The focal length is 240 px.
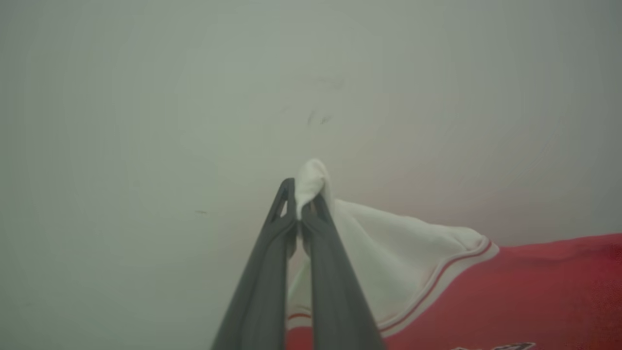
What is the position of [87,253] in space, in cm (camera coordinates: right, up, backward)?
(-25.9, -10.2, -26.9)

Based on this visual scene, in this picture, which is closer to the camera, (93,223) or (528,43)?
(528,43)

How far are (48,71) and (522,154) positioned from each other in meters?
0.47

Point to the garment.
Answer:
(389, 253)

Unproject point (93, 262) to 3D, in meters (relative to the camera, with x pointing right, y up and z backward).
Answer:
(-0.256, -0.114, -0.273)

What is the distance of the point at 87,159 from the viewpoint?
0.23 metres

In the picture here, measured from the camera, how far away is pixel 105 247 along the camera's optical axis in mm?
266

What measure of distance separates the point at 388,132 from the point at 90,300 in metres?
0.42

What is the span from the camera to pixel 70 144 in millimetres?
225

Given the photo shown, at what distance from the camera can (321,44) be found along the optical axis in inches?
8.16

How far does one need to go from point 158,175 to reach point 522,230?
0.43m

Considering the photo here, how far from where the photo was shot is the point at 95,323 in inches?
12.02

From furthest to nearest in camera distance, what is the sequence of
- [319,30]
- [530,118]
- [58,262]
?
[58,262] → [530,118] → [319,30]

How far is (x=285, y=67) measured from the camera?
0.21 m

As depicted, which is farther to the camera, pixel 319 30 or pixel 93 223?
pixel 93 223

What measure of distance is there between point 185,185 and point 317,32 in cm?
19.4

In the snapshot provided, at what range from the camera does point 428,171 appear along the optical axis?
0.25m

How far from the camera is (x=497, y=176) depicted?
0.852ft
